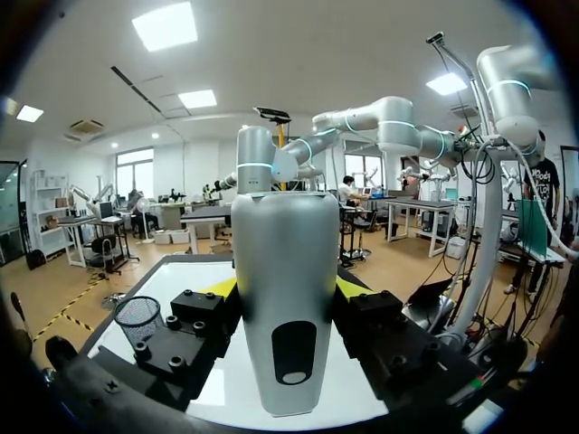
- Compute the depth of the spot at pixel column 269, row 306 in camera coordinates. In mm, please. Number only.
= 80
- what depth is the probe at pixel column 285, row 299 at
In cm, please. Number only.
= 8.0
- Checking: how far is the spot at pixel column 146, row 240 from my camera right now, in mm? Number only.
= 3336
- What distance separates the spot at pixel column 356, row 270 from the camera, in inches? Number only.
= 85.0
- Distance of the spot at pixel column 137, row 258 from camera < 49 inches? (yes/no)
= no
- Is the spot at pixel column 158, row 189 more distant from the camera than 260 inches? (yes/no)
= no
